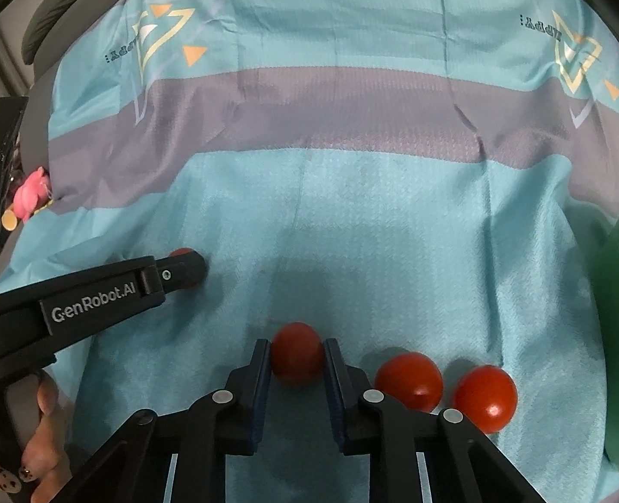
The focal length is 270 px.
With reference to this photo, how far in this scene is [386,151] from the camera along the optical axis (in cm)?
17.2

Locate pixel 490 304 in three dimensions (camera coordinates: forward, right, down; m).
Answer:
(0.118, 0.099, 0.026)

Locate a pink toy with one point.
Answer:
[31, 193]

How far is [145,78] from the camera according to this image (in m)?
0.242

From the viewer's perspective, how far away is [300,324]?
12.1cm

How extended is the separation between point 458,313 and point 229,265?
0.142m

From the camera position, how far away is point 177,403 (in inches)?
4.63

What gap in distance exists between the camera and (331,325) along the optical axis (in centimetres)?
13.5

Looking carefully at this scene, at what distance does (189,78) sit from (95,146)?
205 millimetres

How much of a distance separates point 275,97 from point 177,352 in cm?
27.4

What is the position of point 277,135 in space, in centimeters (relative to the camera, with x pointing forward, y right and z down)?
(20.2, -2.5, -9.5)

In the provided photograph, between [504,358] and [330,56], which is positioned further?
[330,56]

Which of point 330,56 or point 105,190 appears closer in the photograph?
point 330,56

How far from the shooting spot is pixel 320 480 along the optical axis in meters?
0.086

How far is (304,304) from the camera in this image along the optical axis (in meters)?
0.145

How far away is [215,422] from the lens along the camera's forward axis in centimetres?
6.1

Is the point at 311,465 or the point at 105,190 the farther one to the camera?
the point at 105,190

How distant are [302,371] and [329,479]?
55 millimetres
